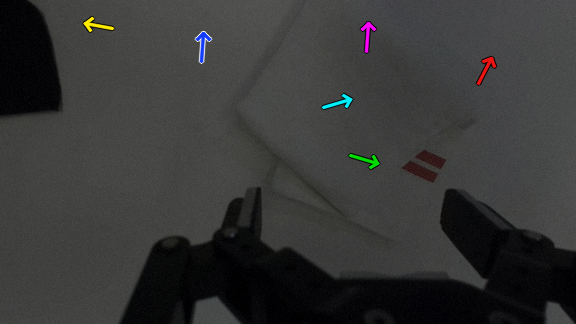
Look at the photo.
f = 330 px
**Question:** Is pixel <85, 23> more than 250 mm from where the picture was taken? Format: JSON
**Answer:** {"result": true}

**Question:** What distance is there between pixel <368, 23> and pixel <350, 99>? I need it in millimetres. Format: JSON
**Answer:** {"result_mm": 64}

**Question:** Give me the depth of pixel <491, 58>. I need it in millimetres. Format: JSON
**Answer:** {"result_mm": 278}

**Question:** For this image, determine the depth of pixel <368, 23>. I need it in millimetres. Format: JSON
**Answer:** {"result_mm": 276}

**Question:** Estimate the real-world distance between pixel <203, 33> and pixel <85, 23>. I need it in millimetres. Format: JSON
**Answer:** {"result_mm": 115}

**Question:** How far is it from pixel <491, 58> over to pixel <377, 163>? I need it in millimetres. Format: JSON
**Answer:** {"result_mm": 128}

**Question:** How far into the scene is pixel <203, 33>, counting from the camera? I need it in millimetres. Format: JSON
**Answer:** {"result_mm": 304}

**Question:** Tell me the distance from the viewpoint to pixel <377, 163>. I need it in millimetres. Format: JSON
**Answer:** {"result_mm": 287}

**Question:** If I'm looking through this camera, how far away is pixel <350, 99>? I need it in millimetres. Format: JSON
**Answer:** {"result_mm": 283}

